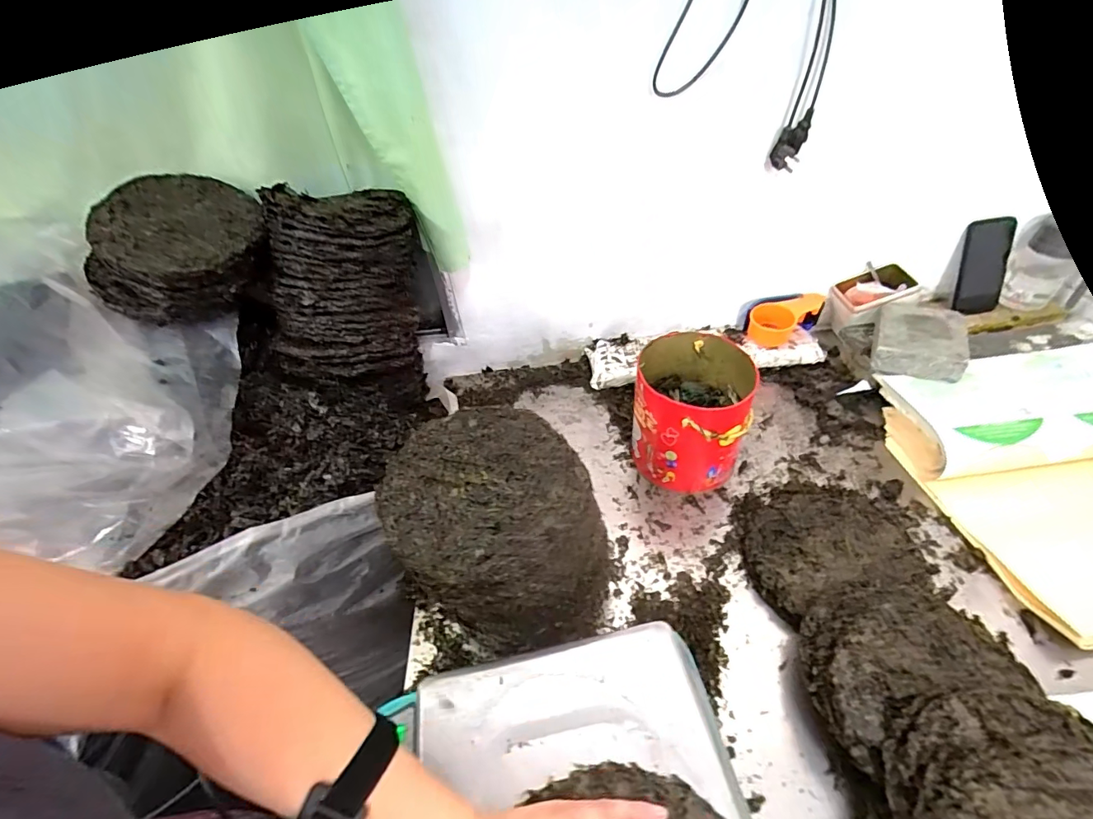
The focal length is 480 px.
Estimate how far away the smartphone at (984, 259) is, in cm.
91.2
